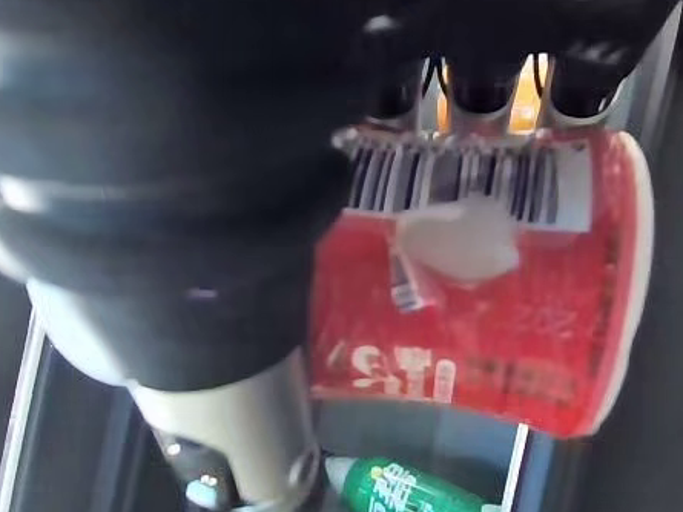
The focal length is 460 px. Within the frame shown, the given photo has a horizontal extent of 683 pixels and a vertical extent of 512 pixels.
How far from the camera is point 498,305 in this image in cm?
8.4

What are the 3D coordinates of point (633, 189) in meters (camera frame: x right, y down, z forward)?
(0.054, -0.012, 0.082)

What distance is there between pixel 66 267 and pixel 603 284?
8.3 centimetres

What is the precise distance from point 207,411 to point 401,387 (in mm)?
37

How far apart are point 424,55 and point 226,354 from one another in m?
0.051

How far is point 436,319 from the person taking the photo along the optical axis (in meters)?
0.087

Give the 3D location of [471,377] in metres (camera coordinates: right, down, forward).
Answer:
(0.026, 0.024, 0.088)

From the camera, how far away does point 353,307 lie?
89 mm

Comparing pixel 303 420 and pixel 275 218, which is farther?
pixel 303 420

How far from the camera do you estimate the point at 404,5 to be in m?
0.056

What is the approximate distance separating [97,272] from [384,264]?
0.050 metres

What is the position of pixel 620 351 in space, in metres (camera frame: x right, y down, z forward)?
(0.054, 0.019, 0.085)

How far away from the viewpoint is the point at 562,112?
0.104 meters

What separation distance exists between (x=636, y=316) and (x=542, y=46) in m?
0.052

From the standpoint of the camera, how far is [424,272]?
0.087 m

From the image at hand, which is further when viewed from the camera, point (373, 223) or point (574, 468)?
point (574, 468)

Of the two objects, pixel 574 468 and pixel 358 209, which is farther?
pixel 574 468

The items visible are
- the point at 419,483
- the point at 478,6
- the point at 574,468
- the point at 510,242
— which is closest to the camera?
the point at 478,6

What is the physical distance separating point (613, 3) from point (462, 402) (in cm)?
7.1

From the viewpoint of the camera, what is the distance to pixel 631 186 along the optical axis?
3.22 inches

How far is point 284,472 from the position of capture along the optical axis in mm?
79

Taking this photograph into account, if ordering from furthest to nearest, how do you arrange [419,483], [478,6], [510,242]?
[419,483]
[510,242]
[478,6]

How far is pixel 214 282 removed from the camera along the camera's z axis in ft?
0.186
